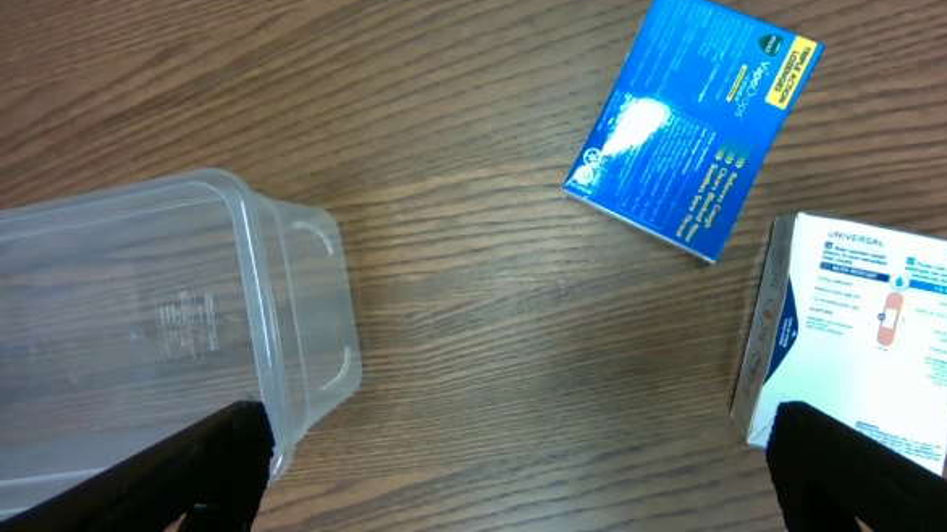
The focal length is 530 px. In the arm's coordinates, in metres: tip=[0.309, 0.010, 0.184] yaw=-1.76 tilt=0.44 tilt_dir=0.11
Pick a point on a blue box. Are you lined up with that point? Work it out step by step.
Blue box: pixel (716, 70)
Spot straight below the gripper: (563, 300)
Gap right in the image ≈ 0.074 m
Gap up in the image ≈ 0.113 m
Image right, in the arm's axes = (cos(yaw), sin(yaw)) = (cos(-1.76), sin(-1.76)) = (-0.188, -0.982)
Image up, in the arm's axes = (-sin(yaw), cos(yaw)) = (0.982, -0.188)
Move = gap right × image right + gap up × image up = 0.074 × (-0.188, -0.982) + 0.113 × (0.982, -0.188) = (0.097, -0.094) m
Target = tip + move = (0.309, 0.010) + (0.097, -0.094) = (0.406, -0.084) m
Length of the move = √(0.097² + (-0.094)²) = 0.135 m
Lined up (within 0.02 m)? 0.135 ≥ 0.02, so no
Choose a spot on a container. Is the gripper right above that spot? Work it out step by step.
Container: pixel (178, 314)
Spot straight below the gripper: (563, 300)
Gap right in the image ≈ -0.240 m
Gap up in the image ≈ -0.014 m
Image right, in the arm's axes = (cos(yaw), sin(yaw)) = (cos(-1.76), sin(-1.76)) = (-0.188, -0.982)
Image up, in the arm's axes = (-sin(yaw), cos(yaw)) = (0.982, -0.188)
Move = gap right × image right + gap up × image up = -0.240 × (-0.188, -0.982) + (-0.014) × (0.982, -0.188) = (0.031, 0.238) m
Target = tip + move = (0.309, 0.010) + (0.031, 0.238) = (0.340, 0.248) m
Length of the move = √(0.031² + 0.238²) = 0.240 m
Lined up (within 0.02 m)? 0.240 ≥ 0.02, so no
